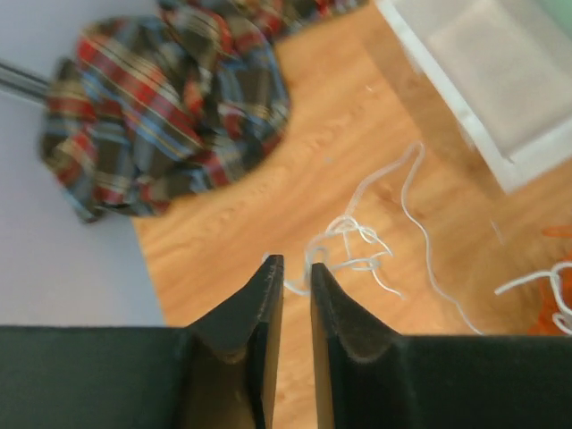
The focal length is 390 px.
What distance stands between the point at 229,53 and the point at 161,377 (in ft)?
1.483

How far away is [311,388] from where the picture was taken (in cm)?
38.5

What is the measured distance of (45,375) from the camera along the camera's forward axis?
3.2 cm

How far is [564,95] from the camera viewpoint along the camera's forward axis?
30.2 centimetres

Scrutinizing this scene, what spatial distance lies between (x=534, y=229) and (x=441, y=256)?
77mm

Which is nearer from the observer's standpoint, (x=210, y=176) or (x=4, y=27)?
(x=210, y=176)

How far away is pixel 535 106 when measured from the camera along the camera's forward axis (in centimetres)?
31.1

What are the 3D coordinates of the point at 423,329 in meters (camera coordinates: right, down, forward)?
(0.122, 0.102, 0.338)

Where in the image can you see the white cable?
(350,236)

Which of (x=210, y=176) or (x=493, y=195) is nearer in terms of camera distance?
(x=493, y=195)

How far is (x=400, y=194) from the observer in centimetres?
36.2

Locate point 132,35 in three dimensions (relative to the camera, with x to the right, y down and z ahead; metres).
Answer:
(-0.191, -0.223, 0.486)

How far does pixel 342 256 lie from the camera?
15.14 inches

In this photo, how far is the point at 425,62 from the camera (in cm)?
28.6

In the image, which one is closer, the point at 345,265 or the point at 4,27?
the point at 345,265

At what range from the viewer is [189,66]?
0.470 m

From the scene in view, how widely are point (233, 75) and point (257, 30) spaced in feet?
0.191

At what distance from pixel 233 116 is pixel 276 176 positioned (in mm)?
81
